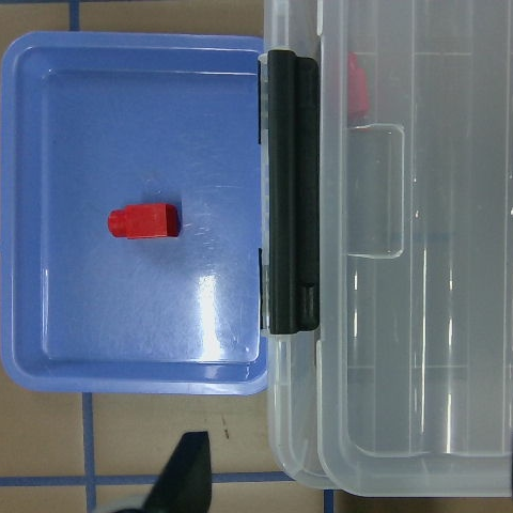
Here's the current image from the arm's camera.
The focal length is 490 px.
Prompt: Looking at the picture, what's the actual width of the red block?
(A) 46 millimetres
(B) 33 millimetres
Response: B

